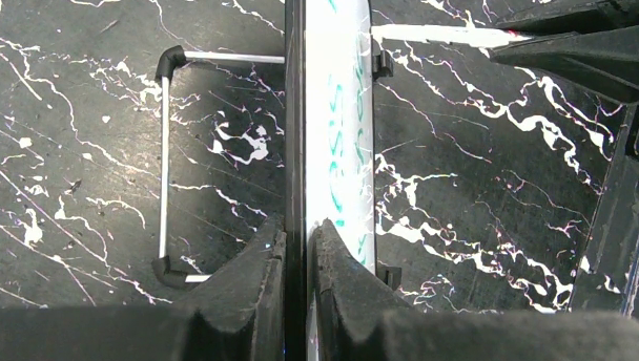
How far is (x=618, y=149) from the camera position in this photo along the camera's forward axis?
0.459 metres

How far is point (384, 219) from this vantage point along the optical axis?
0.356 m

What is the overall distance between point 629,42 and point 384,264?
0.215m

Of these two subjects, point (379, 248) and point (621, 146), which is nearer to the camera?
point (379, 248)

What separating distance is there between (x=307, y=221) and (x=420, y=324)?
96mm

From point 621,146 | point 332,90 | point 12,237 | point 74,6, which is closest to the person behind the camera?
point 332,90

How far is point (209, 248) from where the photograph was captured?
0.305 m

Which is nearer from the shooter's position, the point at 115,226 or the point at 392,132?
the point at 115,226

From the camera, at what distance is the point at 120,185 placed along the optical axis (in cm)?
28.8

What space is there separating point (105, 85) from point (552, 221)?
1.272 ft

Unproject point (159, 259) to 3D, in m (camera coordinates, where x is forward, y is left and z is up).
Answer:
(0.291, 0.104, -0.051)

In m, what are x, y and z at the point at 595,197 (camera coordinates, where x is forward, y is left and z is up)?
(0.442, -0.266, -0.017)

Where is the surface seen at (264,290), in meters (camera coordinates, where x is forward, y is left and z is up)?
(0.086, 0.010, -0.021)

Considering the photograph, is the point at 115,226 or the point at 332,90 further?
the point at 115,226

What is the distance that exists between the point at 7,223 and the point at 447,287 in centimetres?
31.4

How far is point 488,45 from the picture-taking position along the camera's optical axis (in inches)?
10.04

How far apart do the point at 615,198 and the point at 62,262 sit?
48.4 centimetres

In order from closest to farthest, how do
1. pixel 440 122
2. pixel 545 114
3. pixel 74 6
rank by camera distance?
pixel 74 6 → pixel 440 122 → pixel 545 114

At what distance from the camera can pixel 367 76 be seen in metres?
0.293

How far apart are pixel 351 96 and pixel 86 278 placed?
0.645 feet

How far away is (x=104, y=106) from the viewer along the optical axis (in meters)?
0.288

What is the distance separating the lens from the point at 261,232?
0.125 meters

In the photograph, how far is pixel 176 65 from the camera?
0.306 m
